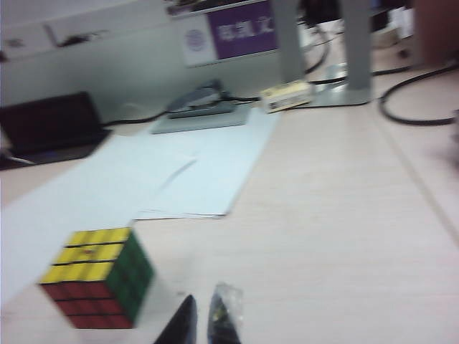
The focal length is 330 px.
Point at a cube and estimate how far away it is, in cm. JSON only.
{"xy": [99, 276], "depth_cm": 23.7}
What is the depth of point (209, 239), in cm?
32.8
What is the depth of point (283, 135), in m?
0.480
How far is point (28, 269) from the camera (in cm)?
35.4
